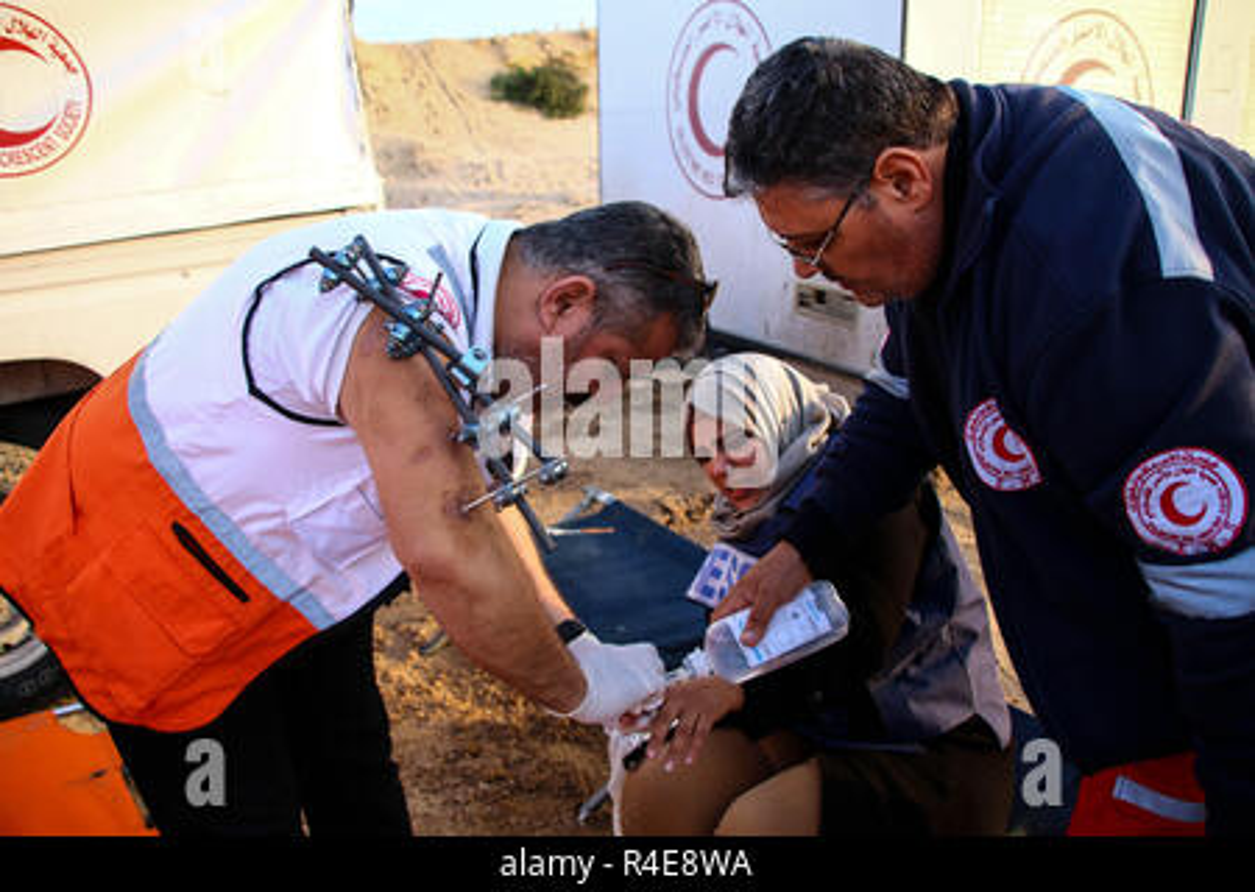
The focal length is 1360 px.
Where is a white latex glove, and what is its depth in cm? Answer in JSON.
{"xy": [614, 678], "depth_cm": 176.6}
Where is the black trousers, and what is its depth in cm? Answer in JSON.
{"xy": [280, 754], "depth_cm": 176.8}
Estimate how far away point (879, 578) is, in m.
1.924
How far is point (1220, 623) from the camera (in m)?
1.304
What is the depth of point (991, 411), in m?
1.450
